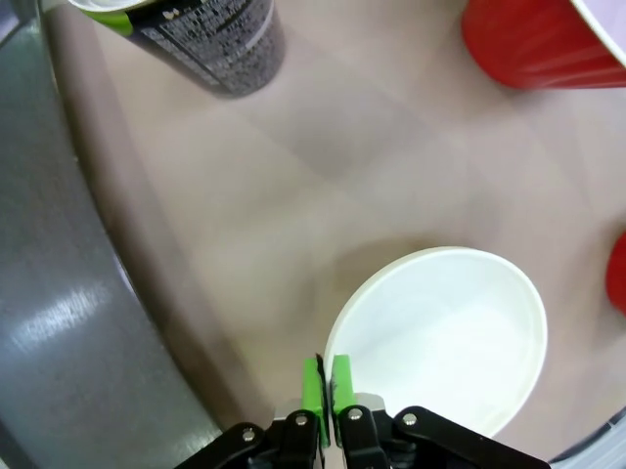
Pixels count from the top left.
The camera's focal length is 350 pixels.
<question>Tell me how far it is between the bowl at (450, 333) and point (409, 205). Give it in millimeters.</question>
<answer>That's roughly 69mm.</answer>
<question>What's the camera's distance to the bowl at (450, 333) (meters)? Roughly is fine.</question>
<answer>Roughly 0.16m from the viewpoint.</answer>
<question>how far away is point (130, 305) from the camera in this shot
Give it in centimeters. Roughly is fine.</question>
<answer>Somewhere near 17cm.</answer>
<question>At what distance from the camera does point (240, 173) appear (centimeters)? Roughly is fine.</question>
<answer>Somewhere near 17cm.</answer>
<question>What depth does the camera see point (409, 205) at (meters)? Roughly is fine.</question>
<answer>0.18m or so.</answer>
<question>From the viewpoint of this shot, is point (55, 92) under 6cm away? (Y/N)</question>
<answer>N</answer>
